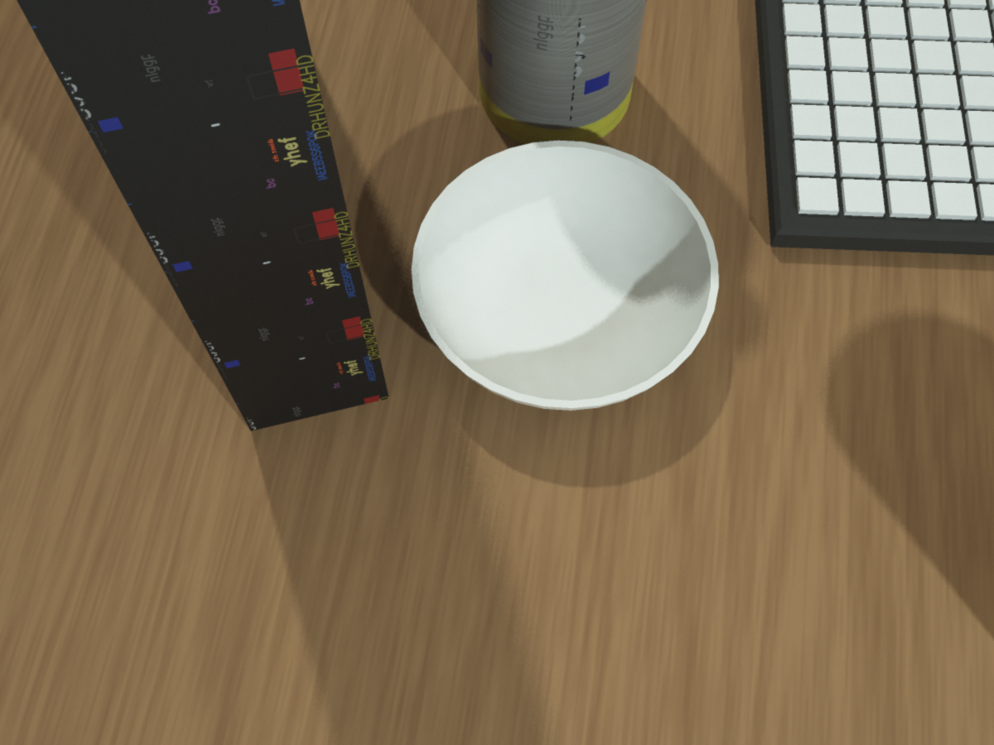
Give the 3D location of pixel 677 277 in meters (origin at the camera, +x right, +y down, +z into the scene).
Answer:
(0.074, -0.039, 0.459)

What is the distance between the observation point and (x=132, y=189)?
29.4 cm

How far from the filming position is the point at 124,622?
16.38 inches

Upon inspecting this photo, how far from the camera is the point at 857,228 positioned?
1.540 ft

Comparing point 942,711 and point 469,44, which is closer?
point 942,711

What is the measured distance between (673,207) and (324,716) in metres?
0.239

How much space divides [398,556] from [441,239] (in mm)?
129

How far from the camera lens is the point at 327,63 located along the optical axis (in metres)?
0.524

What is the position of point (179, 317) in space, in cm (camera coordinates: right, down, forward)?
(-13.2, -2.3, 46.9)

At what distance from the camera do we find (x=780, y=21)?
51.5 cm

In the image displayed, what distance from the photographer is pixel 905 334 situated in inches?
18.29

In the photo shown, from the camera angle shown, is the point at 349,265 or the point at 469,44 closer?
the point at 349,265

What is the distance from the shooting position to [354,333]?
1.297 ft

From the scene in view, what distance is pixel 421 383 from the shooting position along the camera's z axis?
1.495ft

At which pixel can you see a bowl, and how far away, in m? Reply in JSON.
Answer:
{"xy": [565, 275], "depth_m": 0.472}

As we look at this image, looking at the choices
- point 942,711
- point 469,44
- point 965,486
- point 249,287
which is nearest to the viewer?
point 249,287

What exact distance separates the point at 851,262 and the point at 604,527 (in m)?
0.160

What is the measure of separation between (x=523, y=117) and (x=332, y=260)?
169 millimetres
